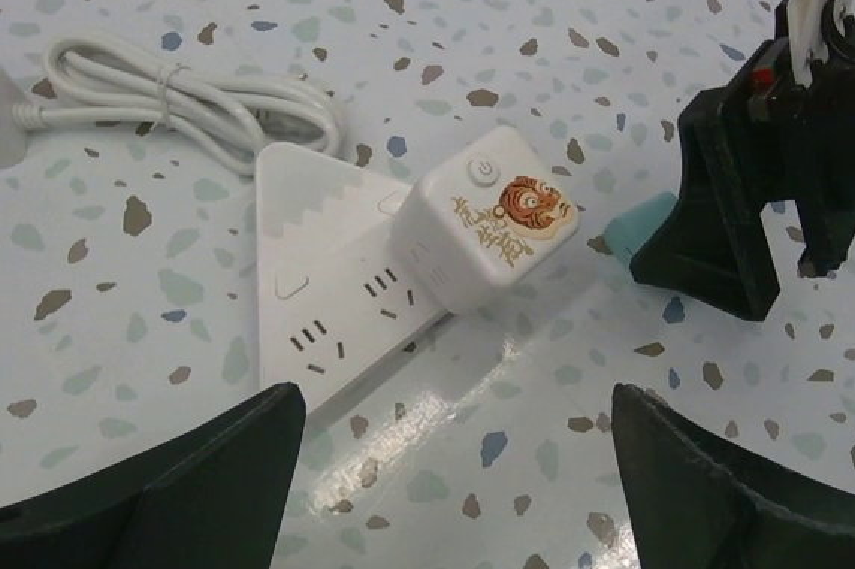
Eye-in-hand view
If the robot grabbed the white power strip @ (340,302) when it meant to grab the small teal block @ (630,232), did it err to the right or left?
Answer: left
If I'm facing the camera, should I look to my left or right of the white power strip @ (340,302) to find the small teal block @ (630,232)?
Answer: left
